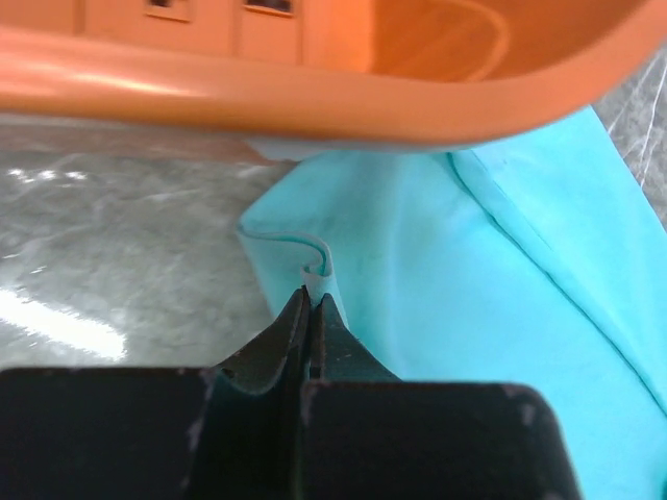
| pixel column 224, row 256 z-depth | 0.214 metres. |
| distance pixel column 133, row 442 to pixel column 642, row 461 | 0.416 metres. |
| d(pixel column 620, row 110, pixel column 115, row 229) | 0.345 metres. |
